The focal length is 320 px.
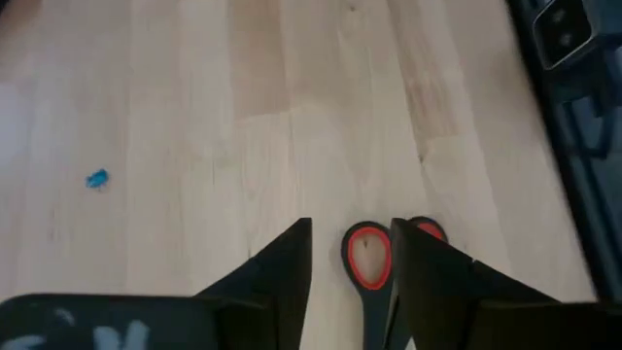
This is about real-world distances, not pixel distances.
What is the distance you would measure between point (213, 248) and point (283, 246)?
17.6 cm

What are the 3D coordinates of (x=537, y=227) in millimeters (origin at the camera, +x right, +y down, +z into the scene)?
(158, 35, 219)

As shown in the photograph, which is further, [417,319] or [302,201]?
[302,201]

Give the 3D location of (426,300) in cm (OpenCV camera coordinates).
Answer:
(2.7, 3.0, 7.6)

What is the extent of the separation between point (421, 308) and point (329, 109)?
0.197m

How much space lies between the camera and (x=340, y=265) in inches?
8.92

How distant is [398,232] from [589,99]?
225mm

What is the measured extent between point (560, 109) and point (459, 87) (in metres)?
0.072

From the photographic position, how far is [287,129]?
254 mm

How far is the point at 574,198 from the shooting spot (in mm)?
221

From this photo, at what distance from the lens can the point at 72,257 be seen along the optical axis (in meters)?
0.249

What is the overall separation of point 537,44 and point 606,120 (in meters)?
0.071

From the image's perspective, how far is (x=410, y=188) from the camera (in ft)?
0.768

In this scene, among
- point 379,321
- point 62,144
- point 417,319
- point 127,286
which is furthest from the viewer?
point 62,144

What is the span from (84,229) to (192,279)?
0.104 m

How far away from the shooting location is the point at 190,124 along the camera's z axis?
265mm

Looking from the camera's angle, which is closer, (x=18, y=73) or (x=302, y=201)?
(x=302, y=201)

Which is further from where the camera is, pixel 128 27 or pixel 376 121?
pixel 128 27

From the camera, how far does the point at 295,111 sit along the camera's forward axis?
0.257m

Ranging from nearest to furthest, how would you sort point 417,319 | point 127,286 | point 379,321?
point 417,319 < point 379,321 < point 127,286

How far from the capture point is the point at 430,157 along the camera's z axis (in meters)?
0.237

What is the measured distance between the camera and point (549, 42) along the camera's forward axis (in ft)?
0.721

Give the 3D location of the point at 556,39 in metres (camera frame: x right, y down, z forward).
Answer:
(0.167, -0.096, 0.214)
